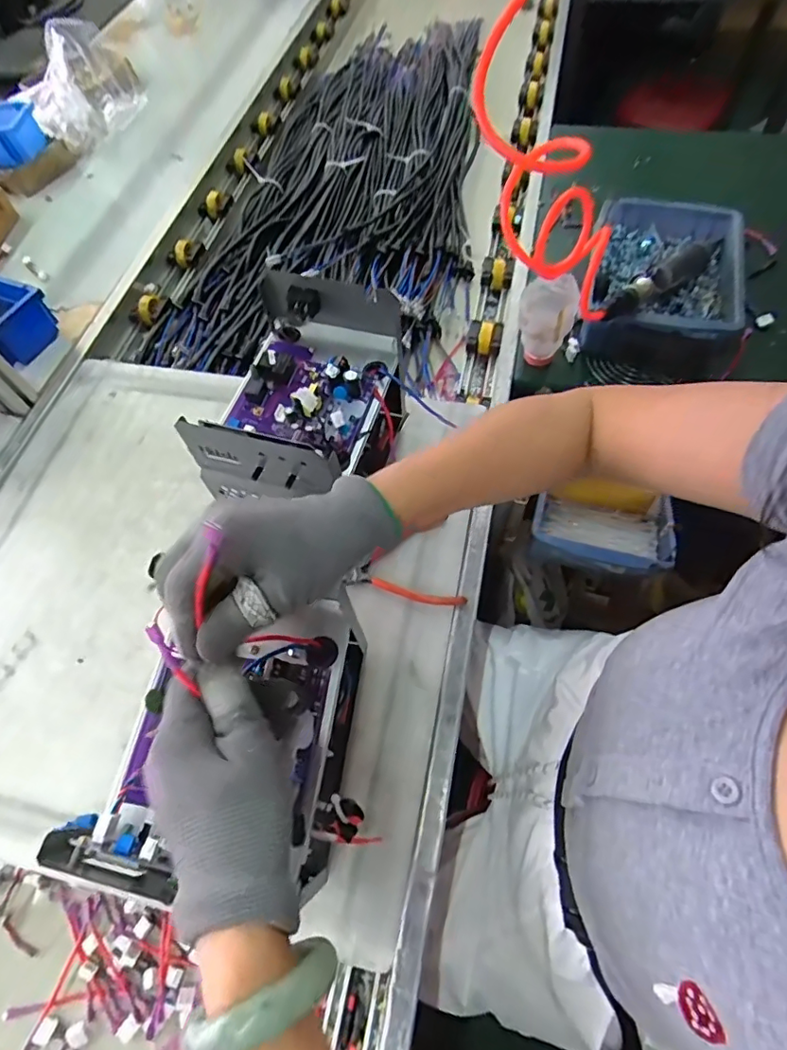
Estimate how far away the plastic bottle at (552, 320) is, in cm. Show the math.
Endpoints: (540, 278), (540, 366)
Actual span ≈ 11.1 cm
Apparent span = 366 - 278 = 88 px
Focal length ≈ 530 px
Depth = focal length * actual span / apparent span = 530 * 11.1 / 88 = 66.9 cm
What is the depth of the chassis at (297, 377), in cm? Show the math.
Endpoints: (175, 422), (401, 422)
Actual span ≈ 22.6 cm
Apparent span = 401 - 175 = 226 px
Depth = focal length * actual span / apparent span = 530 * 22.6 / 226 = 53.0 cm
